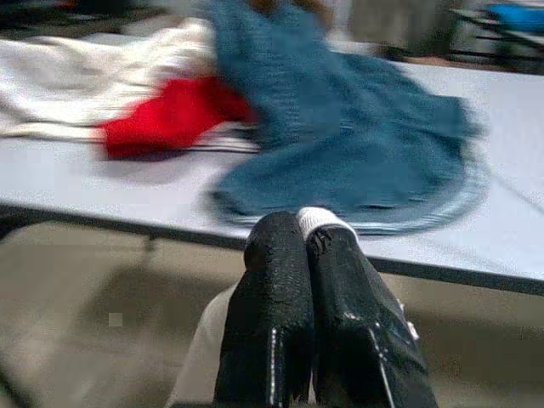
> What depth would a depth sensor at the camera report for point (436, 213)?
Point (436, 213) sits about 287 mm away.
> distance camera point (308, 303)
Point (308, 303) sits about 61 mm away.
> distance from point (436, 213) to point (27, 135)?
Around 442 mm, point to point.
